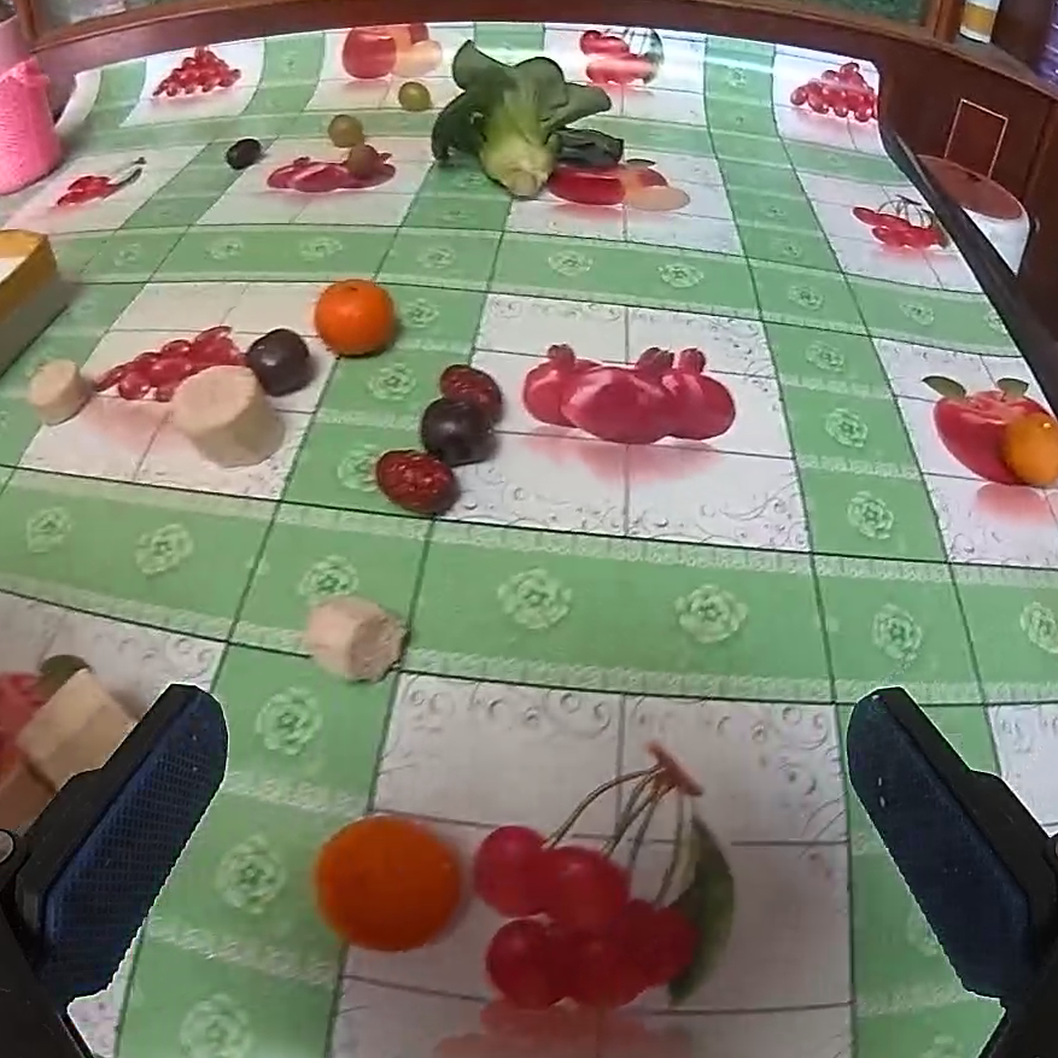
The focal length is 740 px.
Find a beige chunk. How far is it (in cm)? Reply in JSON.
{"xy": [354, 637], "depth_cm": 20.0}
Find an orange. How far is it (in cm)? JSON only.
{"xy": [387, 882], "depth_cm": 14.9}
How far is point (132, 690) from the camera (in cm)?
20.5
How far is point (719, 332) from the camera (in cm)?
33.8
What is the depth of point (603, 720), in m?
0.207
